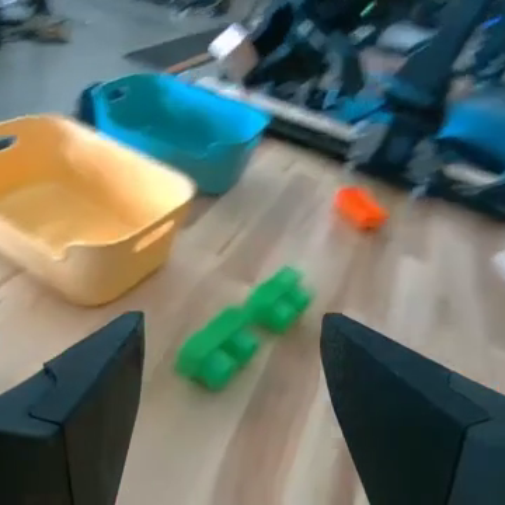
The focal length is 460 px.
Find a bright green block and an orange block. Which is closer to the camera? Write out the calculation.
Bright green block: at (278, 300), depth ≈ 39.1 cm
Orange block: at (359, 209), depth ≈ 57.6 cm
Compare the depths: 39.1 < 57.6
Closer to the camera: bright green block
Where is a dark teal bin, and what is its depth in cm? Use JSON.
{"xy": [185, 125], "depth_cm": 66.2}
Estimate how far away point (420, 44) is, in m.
0.595
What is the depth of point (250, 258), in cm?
47.6
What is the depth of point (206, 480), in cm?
28.4
